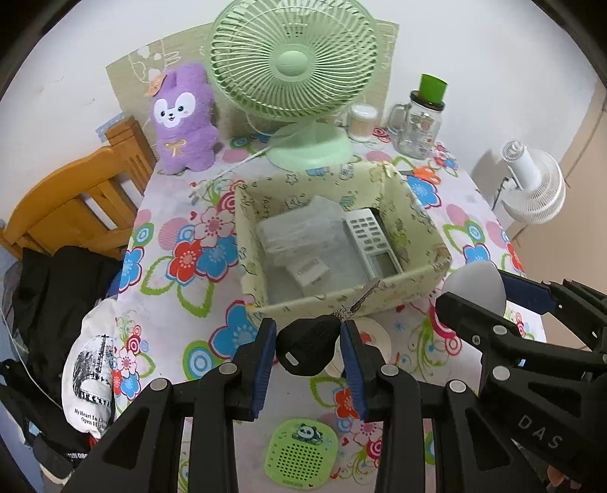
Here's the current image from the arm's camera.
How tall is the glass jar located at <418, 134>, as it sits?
126 millimetres.
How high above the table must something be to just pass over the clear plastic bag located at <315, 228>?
87 millimetres.
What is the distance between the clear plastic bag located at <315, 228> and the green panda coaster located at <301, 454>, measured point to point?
248 millimetres.
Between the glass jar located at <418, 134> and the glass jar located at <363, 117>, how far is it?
116 millimetres.
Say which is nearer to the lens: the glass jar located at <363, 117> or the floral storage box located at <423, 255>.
The floral storage box.
